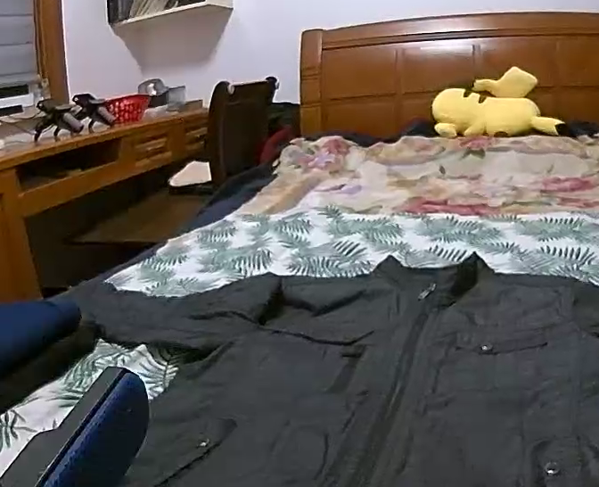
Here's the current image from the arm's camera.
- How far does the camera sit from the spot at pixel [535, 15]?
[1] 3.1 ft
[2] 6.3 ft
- [2] 6.3 ft
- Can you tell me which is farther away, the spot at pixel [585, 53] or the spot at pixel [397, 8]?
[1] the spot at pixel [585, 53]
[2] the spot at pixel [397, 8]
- [2] the spot at pixel [397, 8]
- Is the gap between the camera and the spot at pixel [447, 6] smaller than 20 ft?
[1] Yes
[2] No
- [1] Yes
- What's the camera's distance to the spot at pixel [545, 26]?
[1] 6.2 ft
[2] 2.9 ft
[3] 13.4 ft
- [1] 6.2 ft
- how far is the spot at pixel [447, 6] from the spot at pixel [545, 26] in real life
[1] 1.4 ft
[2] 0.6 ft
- [1] 1.4 ft
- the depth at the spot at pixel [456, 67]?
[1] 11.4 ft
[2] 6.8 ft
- [2] 6.8 ft
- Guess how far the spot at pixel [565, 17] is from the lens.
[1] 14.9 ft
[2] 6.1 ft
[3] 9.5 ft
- [2] 6.1 ft
